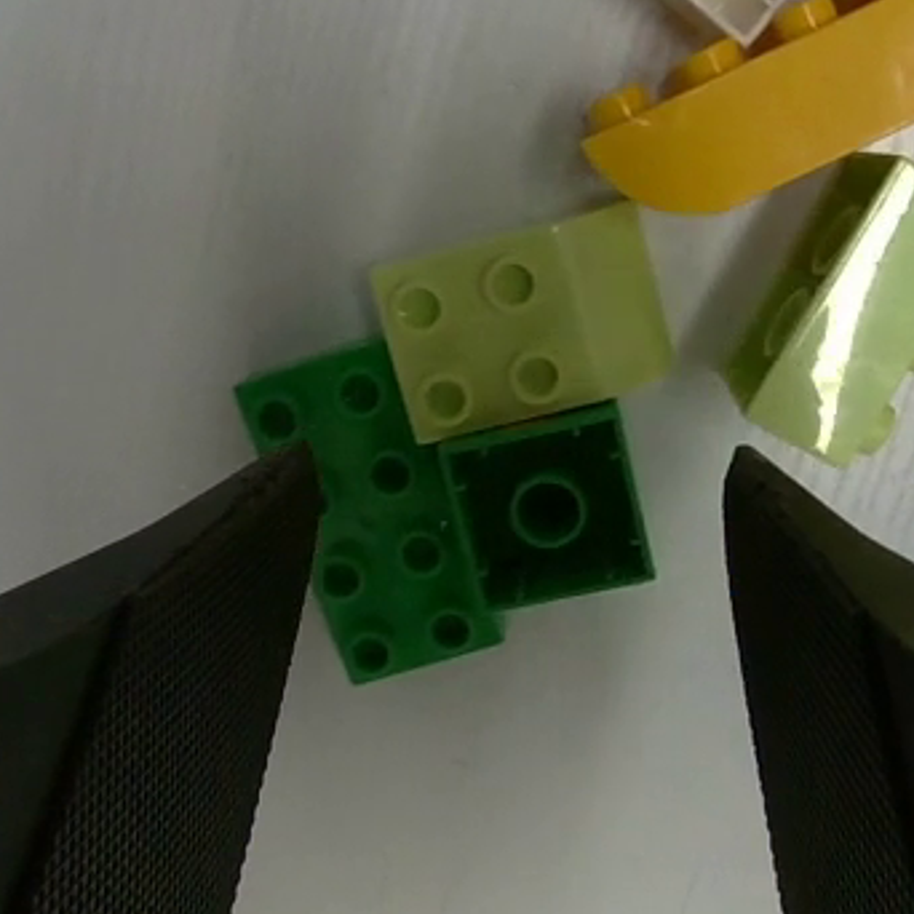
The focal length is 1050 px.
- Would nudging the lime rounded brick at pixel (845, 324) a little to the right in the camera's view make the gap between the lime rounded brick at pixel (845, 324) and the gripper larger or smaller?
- larger
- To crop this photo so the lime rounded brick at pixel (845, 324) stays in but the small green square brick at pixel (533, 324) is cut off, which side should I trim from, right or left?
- left
